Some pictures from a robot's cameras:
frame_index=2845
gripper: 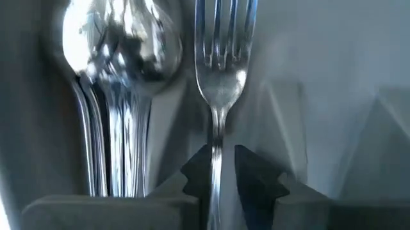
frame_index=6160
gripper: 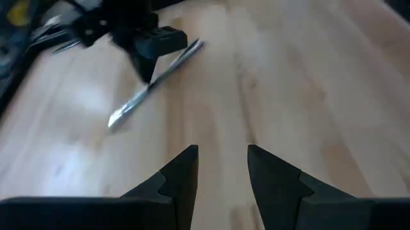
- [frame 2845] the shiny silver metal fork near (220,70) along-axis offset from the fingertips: 0.009 m
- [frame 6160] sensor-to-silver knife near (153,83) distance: 0.347 m
